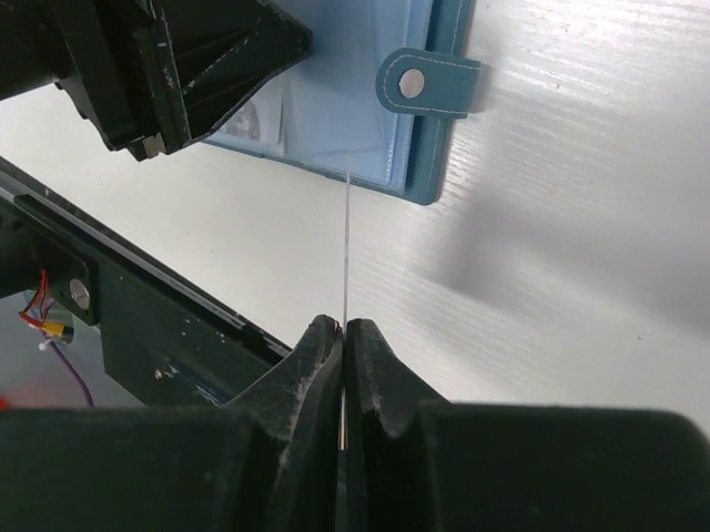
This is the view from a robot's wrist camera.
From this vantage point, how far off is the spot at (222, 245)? It's about 30.8 cm away.
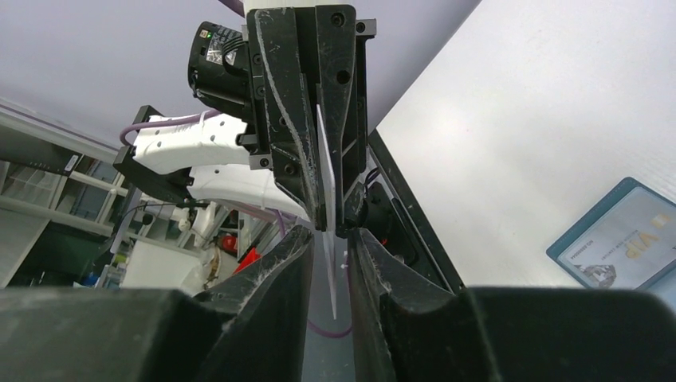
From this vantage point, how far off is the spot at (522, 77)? It's about 49.2 cm away.
